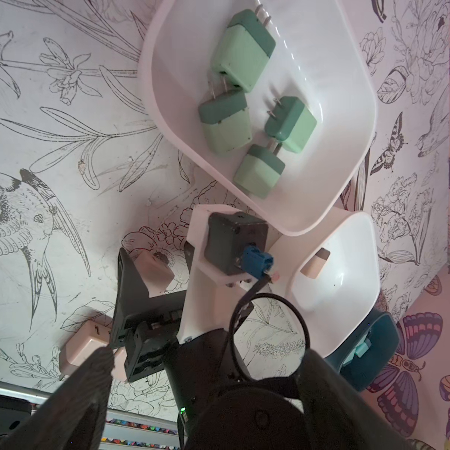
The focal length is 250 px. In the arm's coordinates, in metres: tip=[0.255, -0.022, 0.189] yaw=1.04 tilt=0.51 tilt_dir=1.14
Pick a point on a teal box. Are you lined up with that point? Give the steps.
Teal box: at (223, 113)
Spot straight below the gripper: (115, 205)
Gap right in the image ≈ 0.100 m
Gap up in the image ≈ 0.075 m
Image right, in the arm's axes = (cos(yaw), sin(yaw)) = (cos(1.04), sin(1.04)) = (0.506, 0.862)
Image up, in the arm's axes = (-sin(yaw), cos(yaw)) = (-0.862, 0.506)
Move = gap right × image right + gap up × image up = 0.100 × (0.506, 0.862) + 0.075 × (-0.862, 0.506) = (-0.014, 0.124) m
New position = tip + move = (0.255, -0.022) + (-0.014, 0.124) = (0.241, 0.102) m
Distance to move = √((-0.014)² + 0.124²) = 0.125 m
Lined up (within 0.02 m)? 0.125 ≥ 0.02, so no
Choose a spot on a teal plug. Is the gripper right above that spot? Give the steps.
Teal plug: at (243, 52)
Spot straight below the gripper: (115, 205)
Gap right in the image ≈ 0.117 m
Gap up in the image ≈ 0.120 m
Image right, in the arm's axes = (cos(yaw), sin(yaw)) = (cos(1.04), sin(1.04)) = (0.506, 0.862)
Image up, in the arm's axes = (-sin(yaw), cos(yaw)) = (-0.862, 0.506)
Move = gap right × image right + gap up × image up = 0.117 × (0.506, 0.862) + 0.120 × (-0.862, 0.506) = (-0.044, 0.162) m
New position = tip + move = (0.255, -0.022) + (-0.044, 0.162) = (0.211, 0.140) m
Distance to move = √((-0.044)² + 0.162²) = 0.168 m
Lined up (within 0.02 m)? 0.168 ≥ 0.02, so no
